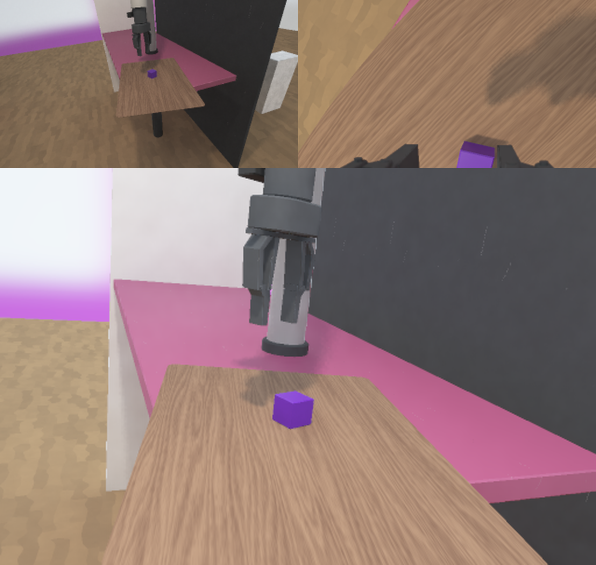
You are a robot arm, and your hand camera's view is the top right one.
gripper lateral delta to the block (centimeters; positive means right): +0.6
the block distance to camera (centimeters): 25.1
